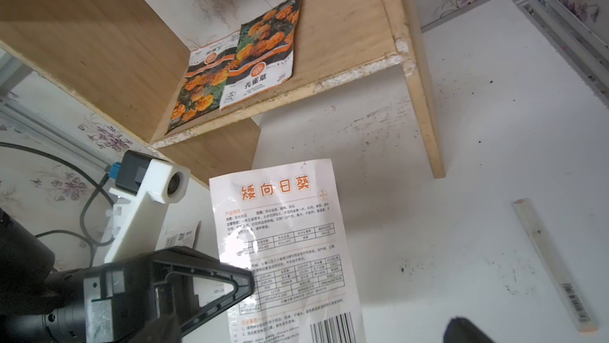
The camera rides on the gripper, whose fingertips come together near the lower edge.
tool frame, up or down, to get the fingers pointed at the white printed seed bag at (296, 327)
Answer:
Down.
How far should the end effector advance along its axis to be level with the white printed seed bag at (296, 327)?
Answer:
3.5in.
